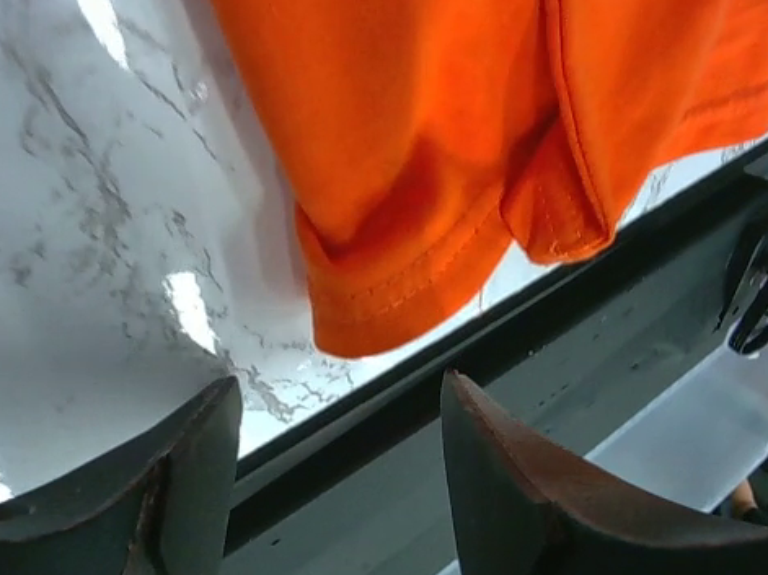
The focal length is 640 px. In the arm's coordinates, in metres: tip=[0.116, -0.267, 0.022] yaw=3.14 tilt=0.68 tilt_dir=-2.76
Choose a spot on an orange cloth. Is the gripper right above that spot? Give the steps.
Orange cloth: pixel (470, 85)
Going straight down, the gripper lands at: (297, 355)
Error right in the picture ~ 0.040 m
Error up in the picture ~ 0.062 m
Picture right, in the arm's axes = (cos(yaw), sin(yaw)) = (cos(3.14), sin(3.14)) = (-1.000, 0.002)
Picture up, in the arm's axes = (-sin(yaw), cos(yaw)) = (-0.002, -1.000)
Move = error right * picture right + error up * picture up = 0.040 * (-1.000, 0.002) + 0.062 * (-0.002, -1.000) = (-0.040, -0.062) m
Goal = tip + move = (0.116, -0.267) + (-0.040, -0.062) = (0.076, -0.329) m
Length of the move = sqrt((-0.040)**2 + (-0.062)**2) = 0.074 m
Lined up (within 0.02 m)? 0.074 >= 0.02, so no
